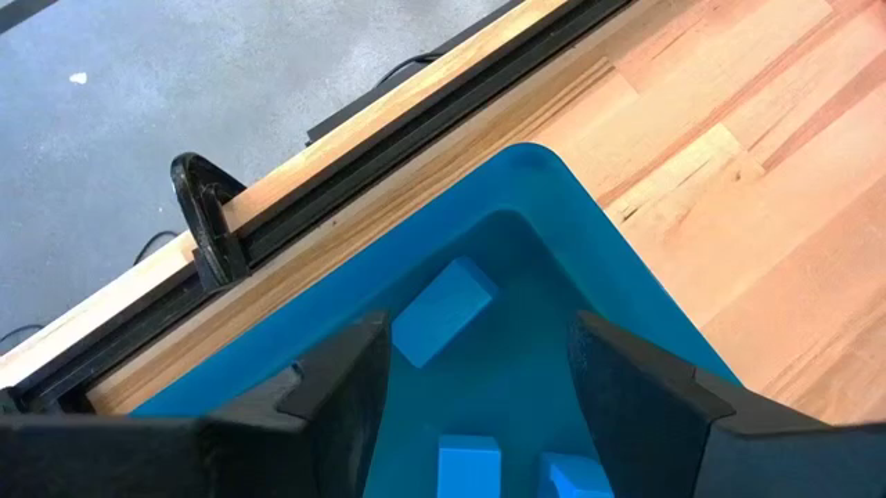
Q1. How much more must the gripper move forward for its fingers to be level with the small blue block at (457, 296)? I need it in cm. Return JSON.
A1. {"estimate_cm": 12.5}

